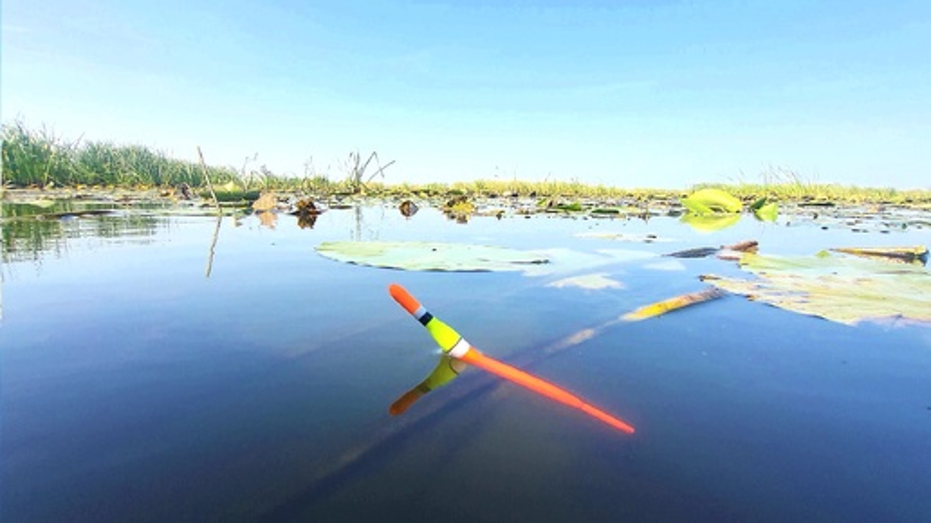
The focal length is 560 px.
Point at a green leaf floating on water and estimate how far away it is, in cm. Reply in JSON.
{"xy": [430, 255], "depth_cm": 52.6}
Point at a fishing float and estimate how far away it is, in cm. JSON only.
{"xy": [482, 361], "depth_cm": 25.5}
